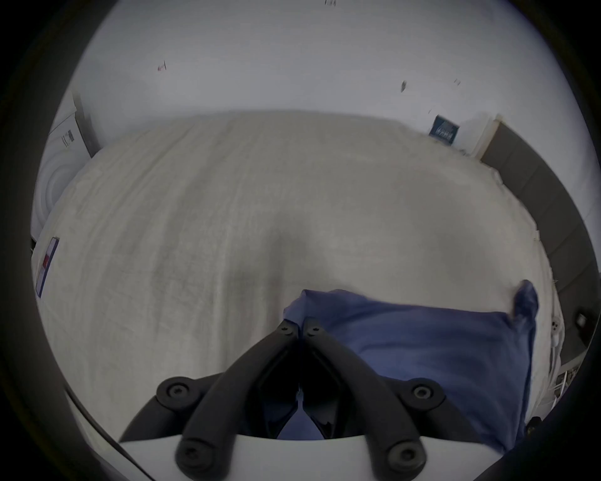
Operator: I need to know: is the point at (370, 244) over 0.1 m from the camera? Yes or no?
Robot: yes
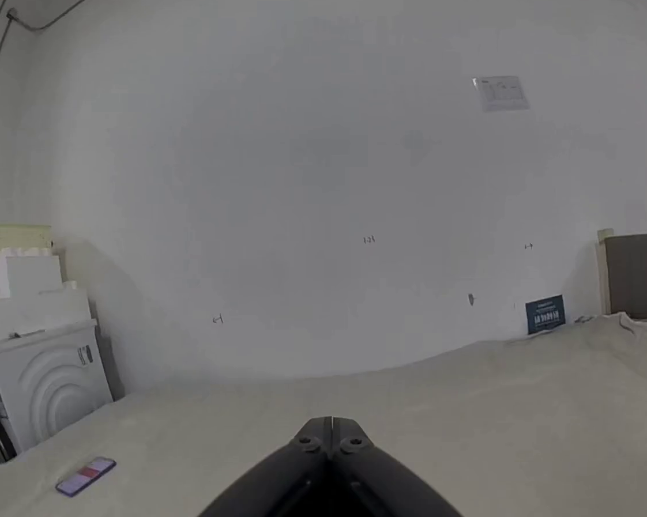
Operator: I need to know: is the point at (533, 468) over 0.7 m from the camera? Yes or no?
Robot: no
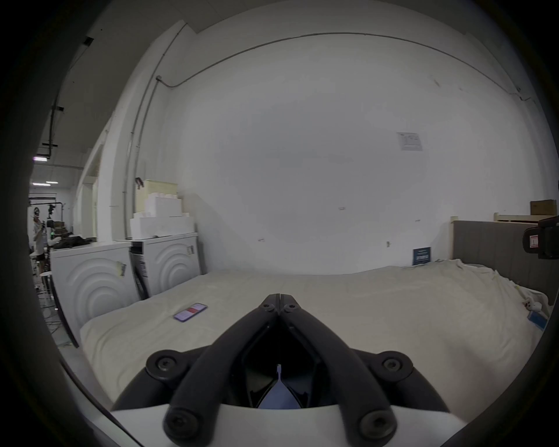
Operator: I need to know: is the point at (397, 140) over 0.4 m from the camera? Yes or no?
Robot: yes
